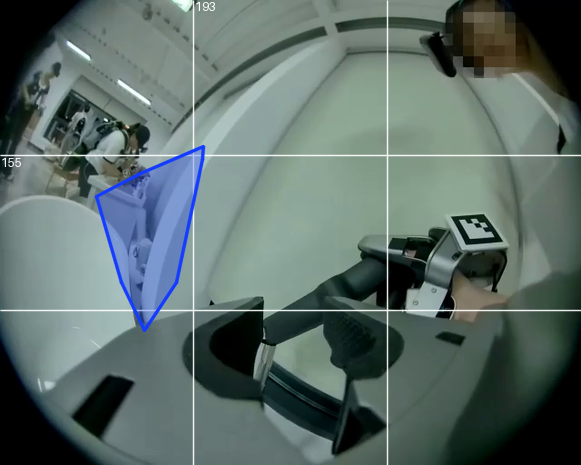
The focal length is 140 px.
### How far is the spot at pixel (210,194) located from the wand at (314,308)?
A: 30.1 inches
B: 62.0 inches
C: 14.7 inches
C

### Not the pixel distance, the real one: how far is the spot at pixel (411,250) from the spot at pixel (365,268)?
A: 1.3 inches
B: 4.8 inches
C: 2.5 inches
C

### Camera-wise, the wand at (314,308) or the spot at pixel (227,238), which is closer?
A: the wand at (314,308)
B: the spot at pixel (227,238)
A

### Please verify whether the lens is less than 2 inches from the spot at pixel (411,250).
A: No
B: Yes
A

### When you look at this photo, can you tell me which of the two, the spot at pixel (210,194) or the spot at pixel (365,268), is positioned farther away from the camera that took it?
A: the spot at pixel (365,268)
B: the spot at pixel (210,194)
B

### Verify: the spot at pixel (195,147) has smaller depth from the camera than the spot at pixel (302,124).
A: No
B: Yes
A

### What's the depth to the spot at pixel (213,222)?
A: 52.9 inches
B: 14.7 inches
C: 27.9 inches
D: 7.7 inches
B

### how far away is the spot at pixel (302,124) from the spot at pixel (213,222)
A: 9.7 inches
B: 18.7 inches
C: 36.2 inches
B

